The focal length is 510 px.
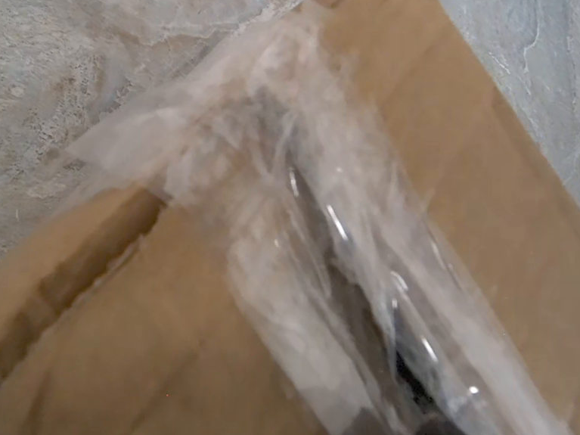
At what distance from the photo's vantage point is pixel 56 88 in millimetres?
218

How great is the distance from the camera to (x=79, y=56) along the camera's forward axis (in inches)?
8.96

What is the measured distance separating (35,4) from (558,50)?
481mm

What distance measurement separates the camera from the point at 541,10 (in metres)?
0.53

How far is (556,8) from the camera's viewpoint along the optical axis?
54.7cm

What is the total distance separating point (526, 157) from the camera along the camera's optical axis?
0.456 ft

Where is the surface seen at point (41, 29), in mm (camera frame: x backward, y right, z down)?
(-217, -120, -84)

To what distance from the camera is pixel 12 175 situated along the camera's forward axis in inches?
7.87

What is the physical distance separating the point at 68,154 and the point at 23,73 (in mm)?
42

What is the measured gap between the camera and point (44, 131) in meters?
0.21

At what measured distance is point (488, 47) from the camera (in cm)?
45.8

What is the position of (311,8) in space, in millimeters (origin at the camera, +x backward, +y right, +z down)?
(-104, 4, -40)

